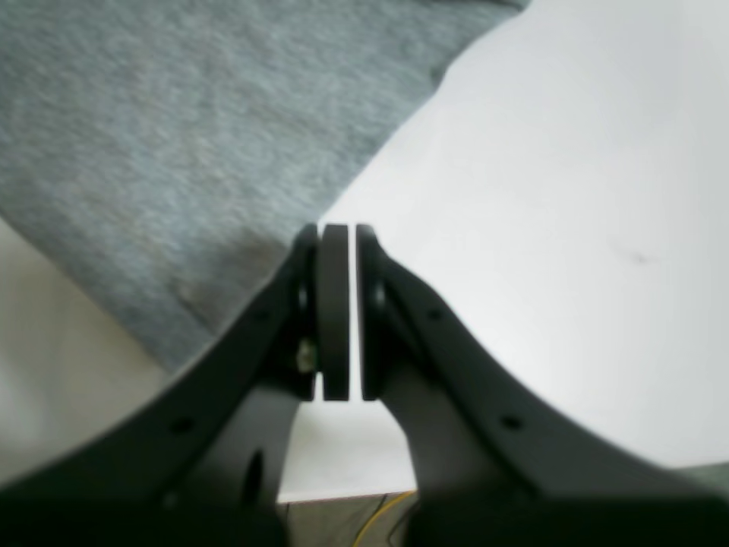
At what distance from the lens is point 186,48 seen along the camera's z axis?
165 mm

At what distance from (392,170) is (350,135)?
22mm

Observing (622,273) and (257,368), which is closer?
(257,368)

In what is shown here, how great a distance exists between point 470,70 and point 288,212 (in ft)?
0.332

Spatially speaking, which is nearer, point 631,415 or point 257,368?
point 257,368

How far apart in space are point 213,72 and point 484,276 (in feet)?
0.449

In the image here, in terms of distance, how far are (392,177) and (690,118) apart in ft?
0.473

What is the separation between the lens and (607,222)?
0.596 ft

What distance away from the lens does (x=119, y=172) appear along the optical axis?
15.4 centimetres

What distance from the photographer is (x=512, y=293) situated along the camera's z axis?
0.171 metres

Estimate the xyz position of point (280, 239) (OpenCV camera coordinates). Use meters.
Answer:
(-0.033, -0.013, 0.159)

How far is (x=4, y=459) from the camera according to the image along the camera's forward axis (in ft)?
0.448

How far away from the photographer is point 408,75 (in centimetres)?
17.6

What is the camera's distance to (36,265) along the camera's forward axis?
0.146m

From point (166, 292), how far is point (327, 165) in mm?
78

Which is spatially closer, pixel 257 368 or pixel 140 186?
pixel 257 368

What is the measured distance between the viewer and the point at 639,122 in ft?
0.626

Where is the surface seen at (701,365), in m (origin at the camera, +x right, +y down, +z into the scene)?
(0.141, 0.039, 0.179)

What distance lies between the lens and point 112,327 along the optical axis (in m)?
0.147

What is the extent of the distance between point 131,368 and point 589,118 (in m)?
0.214

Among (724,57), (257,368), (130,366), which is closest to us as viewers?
(257,368)

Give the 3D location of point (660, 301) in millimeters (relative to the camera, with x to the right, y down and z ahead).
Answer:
(125, 12, 180)

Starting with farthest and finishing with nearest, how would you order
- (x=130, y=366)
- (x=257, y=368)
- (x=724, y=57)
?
(x=724, y=57)
(x=130, y=366)
(x=257, y=368)
